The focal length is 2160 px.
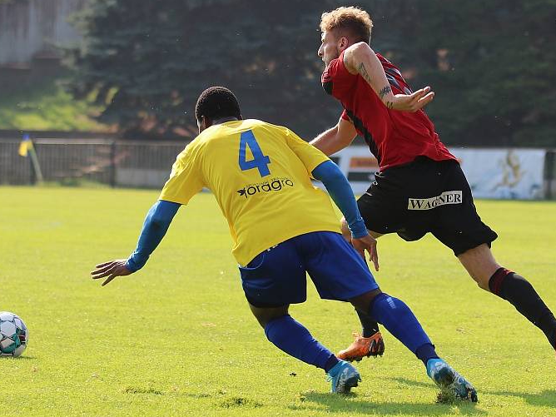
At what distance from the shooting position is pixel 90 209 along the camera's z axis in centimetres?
4875

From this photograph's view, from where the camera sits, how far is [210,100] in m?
11.8

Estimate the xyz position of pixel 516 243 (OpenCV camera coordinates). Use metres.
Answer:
(3.71, 0.54, 33.50)

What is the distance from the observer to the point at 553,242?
1339 inches

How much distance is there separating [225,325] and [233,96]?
499 cm

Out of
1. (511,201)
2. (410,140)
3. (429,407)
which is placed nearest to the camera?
(429,407)

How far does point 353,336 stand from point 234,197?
13.4ft

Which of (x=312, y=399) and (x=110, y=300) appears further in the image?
(x=110, y=300)

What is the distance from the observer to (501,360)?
45.0 feet

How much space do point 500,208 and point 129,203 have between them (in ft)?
30.6

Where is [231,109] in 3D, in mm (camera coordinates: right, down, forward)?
(-253, -541, 11783)

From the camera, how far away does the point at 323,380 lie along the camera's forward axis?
40.4ft

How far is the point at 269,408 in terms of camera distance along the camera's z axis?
1062cm

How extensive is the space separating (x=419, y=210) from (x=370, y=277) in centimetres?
165

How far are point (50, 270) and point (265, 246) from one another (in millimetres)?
13491

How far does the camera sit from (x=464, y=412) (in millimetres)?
10292

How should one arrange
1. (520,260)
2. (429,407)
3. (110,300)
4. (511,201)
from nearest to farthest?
(429,407) < (110,300) < (520,260) < (511,201)

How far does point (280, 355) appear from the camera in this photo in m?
13.9

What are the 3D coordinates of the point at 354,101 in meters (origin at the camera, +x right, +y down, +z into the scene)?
(0.46, -0.65, 13.05)

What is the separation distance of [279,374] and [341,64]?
1.84 metres

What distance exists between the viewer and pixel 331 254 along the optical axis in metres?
11.0

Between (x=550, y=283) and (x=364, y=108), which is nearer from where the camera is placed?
(x=364, y=108)

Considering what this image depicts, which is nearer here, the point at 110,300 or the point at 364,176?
the point at 110,300
